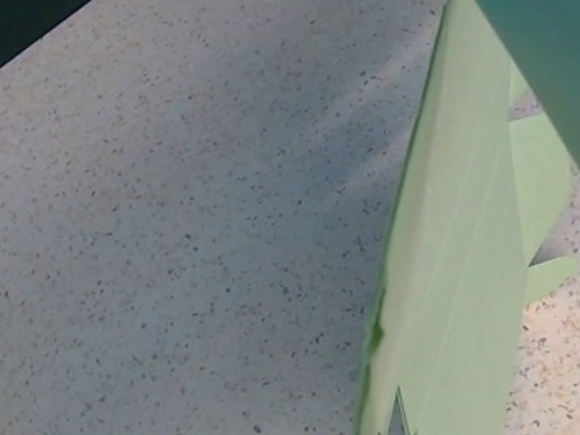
The z-distance from the camera to point (332, 228) is forty-two centimetres.
The distance from the camera to point (71, 187) is fifty centimetres.
The picture puts point (290, 134) at a depth of forty-six centimetres.
From point (43, 154) to point (71, 187) it is five centimetres.
Along the camera's viewing axis, point (341, 182) is forty-three centimetres out.
